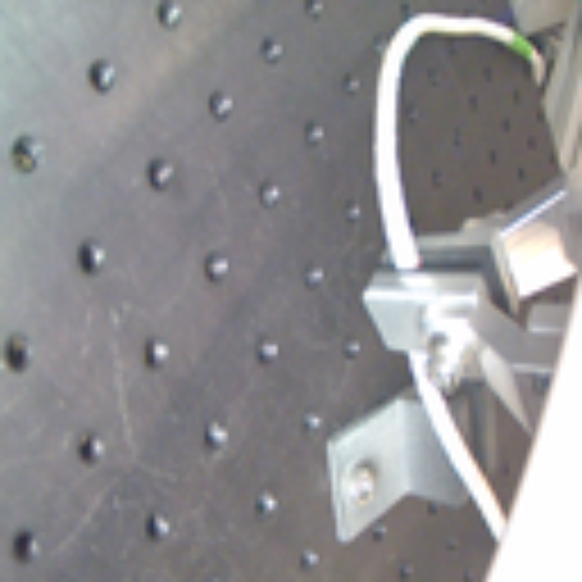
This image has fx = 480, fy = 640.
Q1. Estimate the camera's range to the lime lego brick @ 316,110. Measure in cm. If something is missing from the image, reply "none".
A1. none

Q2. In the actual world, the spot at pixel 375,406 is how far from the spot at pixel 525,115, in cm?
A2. 17.9 centimetres

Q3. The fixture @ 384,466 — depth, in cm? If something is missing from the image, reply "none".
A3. 16.7 centimetres

